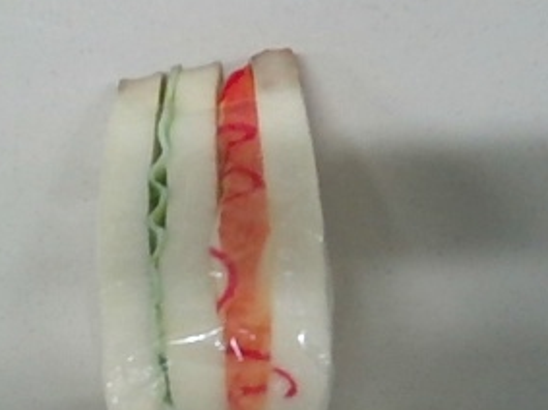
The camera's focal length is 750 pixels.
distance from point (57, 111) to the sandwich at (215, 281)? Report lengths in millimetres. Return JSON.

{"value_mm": 83}

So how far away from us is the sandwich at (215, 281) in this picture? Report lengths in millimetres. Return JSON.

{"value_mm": 146}

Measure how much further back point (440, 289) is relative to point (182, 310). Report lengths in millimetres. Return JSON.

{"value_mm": 64}

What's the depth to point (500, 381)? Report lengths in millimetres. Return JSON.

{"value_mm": 214}

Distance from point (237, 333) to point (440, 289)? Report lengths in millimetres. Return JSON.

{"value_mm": 85}

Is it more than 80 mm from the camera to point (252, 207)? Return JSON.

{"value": true}

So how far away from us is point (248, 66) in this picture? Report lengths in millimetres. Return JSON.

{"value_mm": 188}

